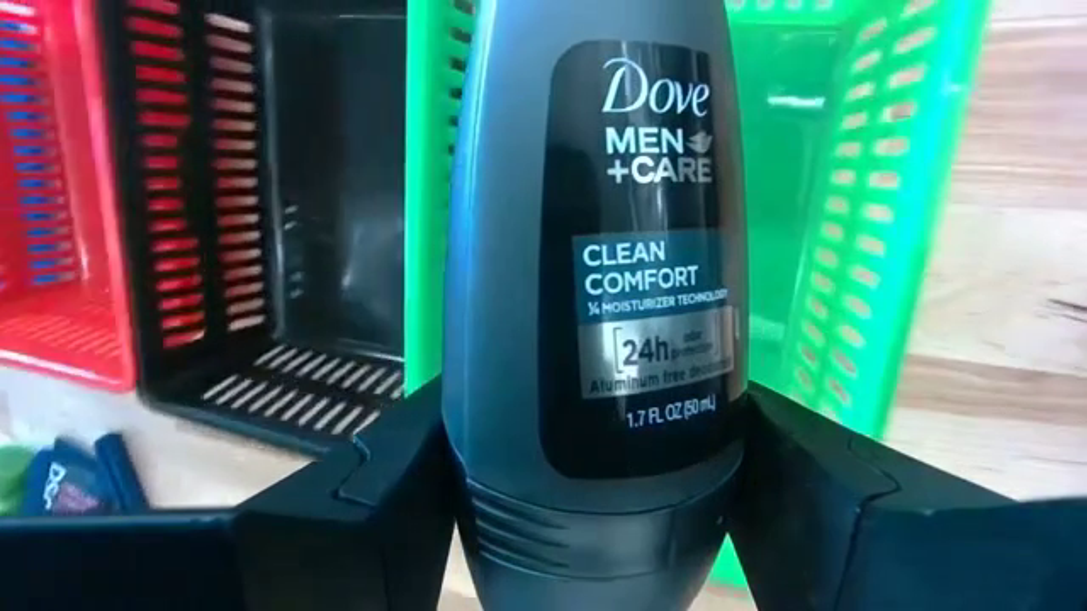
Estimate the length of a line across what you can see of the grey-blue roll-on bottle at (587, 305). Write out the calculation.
Actual span ≈ 4.2 cm
Edges: (445, 305), (746, 305)
Span in the image = 746 - 445 = 301 px
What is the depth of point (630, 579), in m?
0.07
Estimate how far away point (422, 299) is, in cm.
14.7
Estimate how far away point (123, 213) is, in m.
0.18
